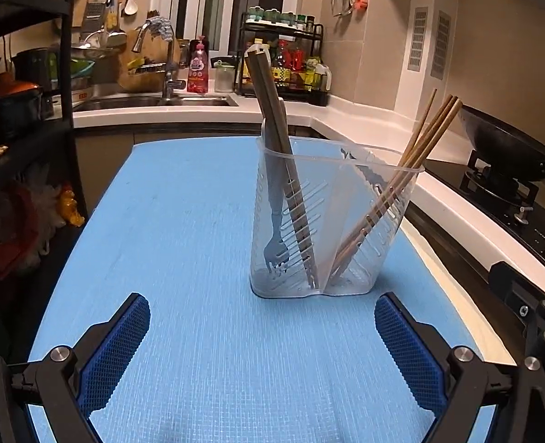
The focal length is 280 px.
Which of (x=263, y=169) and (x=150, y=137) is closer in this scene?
(x=263, y=169)

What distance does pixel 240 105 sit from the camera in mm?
960

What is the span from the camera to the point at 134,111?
77.1cm

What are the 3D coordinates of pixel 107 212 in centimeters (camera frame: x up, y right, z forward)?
(1.2, -25.0, 37.7)

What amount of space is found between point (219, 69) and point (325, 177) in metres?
1.267

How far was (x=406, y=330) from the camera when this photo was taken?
8.7cm

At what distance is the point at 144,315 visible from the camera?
0.349 ft

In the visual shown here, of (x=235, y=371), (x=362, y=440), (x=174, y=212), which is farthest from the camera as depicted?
(x=174, y=212)

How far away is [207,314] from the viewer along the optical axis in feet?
0.847

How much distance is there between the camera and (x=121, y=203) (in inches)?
15.84

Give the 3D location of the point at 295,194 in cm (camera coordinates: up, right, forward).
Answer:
(2.2, 1.9, 23.0)

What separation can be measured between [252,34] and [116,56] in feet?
2.179

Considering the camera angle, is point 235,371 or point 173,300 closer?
point 235,371

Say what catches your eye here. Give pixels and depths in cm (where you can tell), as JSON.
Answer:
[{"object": "blue mat", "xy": [194, 237], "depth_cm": 35.8}, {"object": "clear plastic utensil holder", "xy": [336, 213]}, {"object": "fork", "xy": [276, 213], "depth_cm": 24.0}, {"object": "bottle rack", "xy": [286, 63], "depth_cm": 118.8}, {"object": "sink", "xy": [153, 99], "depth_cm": 110.5}]

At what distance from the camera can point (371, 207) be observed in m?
0.249

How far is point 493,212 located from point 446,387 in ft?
1.736

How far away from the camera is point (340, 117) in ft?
3.254

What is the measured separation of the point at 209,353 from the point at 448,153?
97.7 cm
